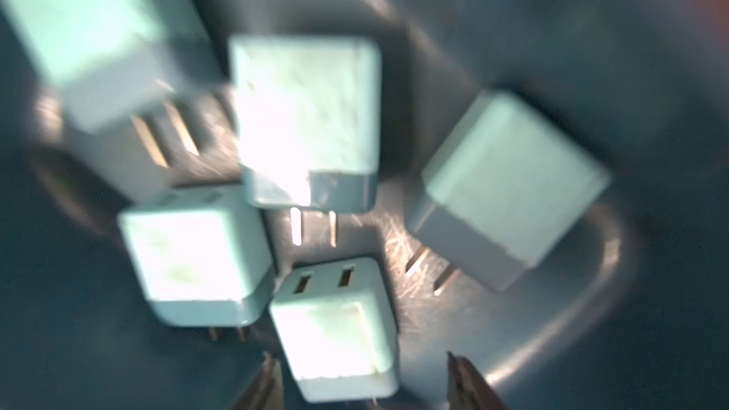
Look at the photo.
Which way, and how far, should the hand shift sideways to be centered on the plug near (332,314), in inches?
left by 0.3 inches
